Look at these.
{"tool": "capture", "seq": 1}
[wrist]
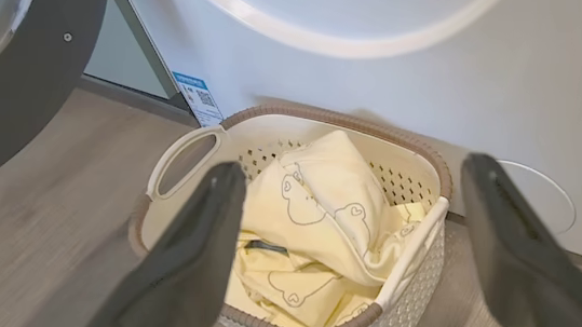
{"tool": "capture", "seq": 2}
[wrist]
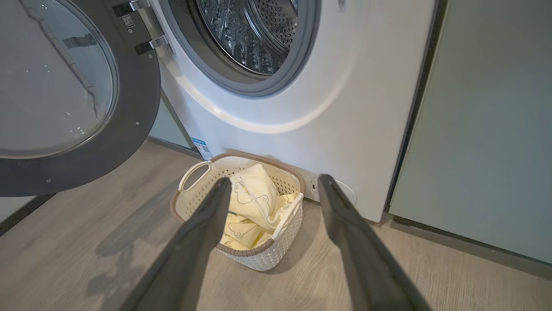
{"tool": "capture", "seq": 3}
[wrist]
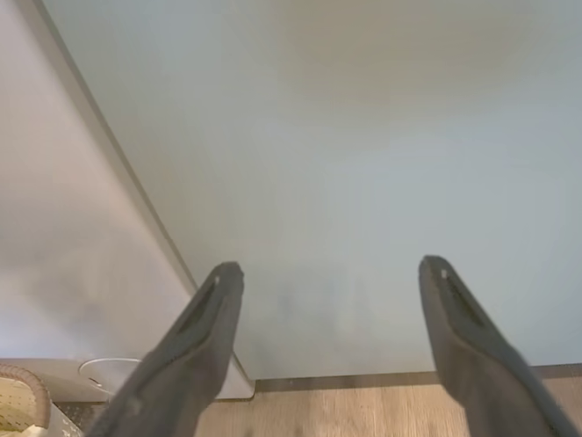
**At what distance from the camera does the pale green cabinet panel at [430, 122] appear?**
20.5 cm

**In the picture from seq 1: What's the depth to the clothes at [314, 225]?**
49.5 cm

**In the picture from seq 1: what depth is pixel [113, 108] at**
103.4 cm

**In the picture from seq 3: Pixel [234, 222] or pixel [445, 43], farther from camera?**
pixel [234, 222]

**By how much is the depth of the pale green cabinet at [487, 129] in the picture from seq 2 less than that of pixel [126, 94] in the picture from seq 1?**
81.1 cm

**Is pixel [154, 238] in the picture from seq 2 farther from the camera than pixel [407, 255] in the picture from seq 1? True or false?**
true

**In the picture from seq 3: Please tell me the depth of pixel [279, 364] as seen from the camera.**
41.1 cm

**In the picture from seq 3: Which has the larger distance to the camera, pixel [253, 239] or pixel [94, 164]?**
pixel [253, 239]

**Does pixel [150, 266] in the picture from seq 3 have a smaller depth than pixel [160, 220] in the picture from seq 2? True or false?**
true

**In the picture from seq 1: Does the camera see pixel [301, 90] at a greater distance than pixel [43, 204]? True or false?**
false

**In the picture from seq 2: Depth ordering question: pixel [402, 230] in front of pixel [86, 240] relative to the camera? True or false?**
true

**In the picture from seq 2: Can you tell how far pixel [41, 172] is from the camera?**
38.3 cm

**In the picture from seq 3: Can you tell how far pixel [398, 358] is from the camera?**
39.6 cm

